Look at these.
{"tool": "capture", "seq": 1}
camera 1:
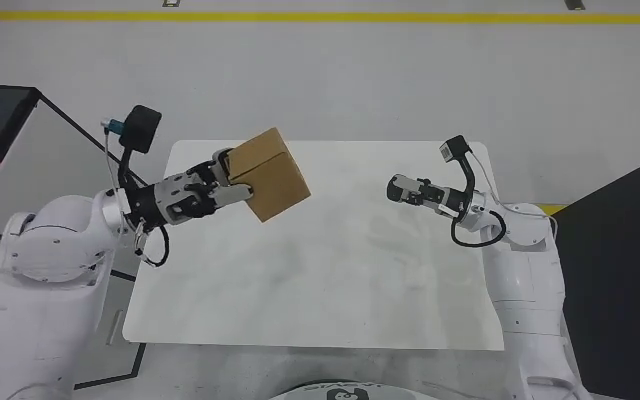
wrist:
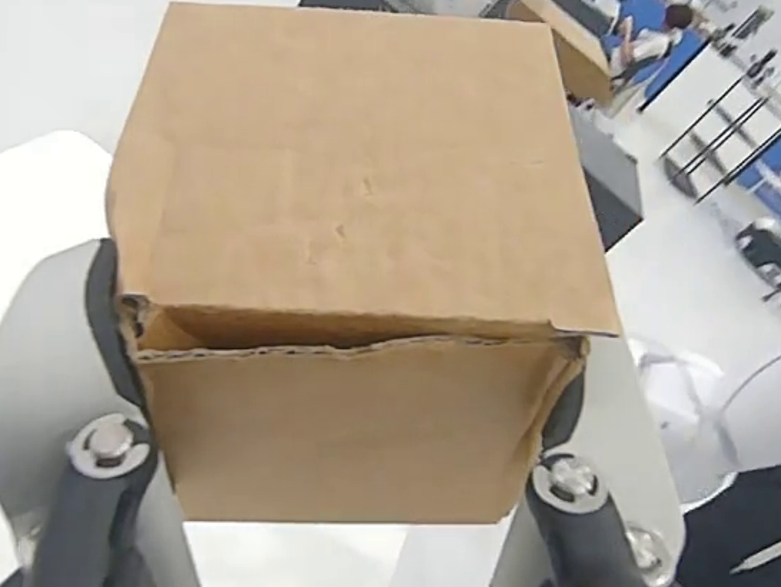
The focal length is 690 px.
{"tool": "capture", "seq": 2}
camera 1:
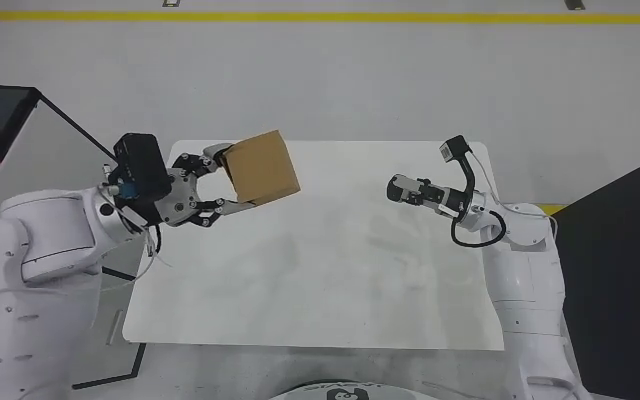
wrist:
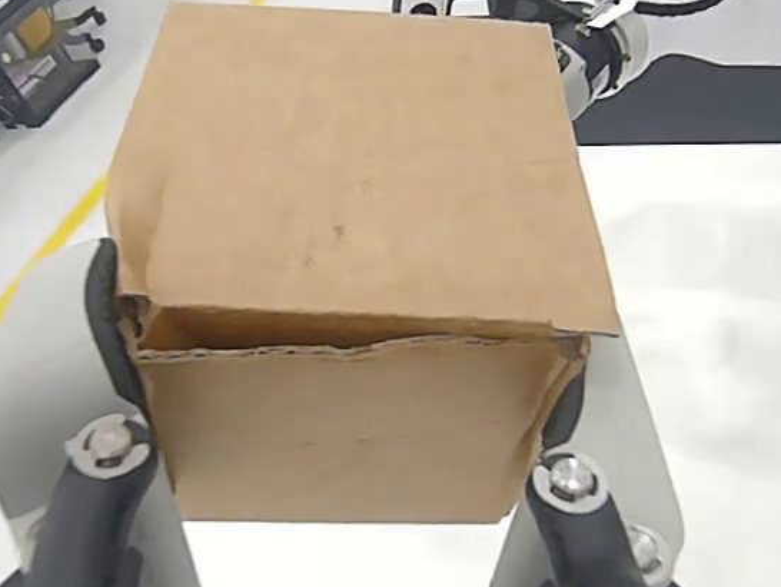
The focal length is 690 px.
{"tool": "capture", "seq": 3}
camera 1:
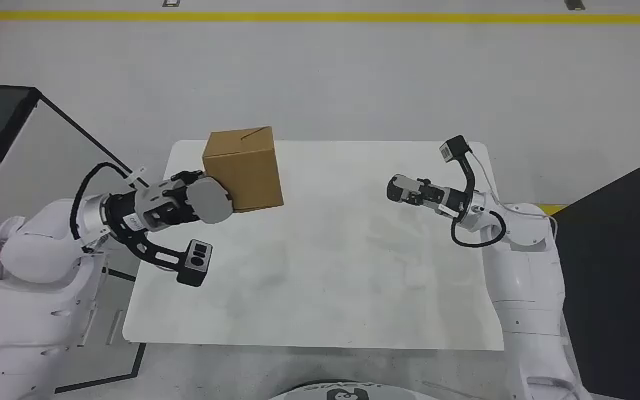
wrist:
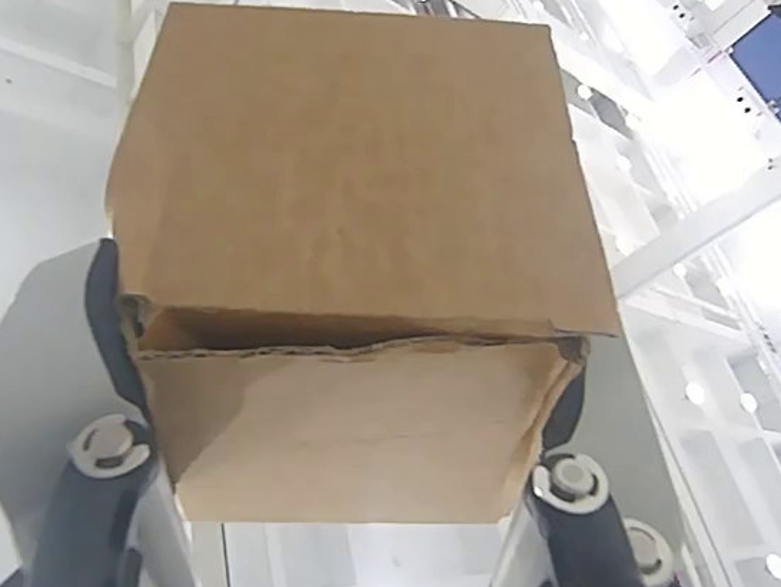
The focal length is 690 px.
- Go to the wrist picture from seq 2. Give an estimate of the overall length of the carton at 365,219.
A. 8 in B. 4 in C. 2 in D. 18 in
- B
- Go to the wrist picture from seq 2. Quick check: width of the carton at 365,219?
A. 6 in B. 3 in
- B
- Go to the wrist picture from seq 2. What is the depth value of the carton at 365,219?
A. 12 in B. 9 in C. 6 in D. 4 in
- D
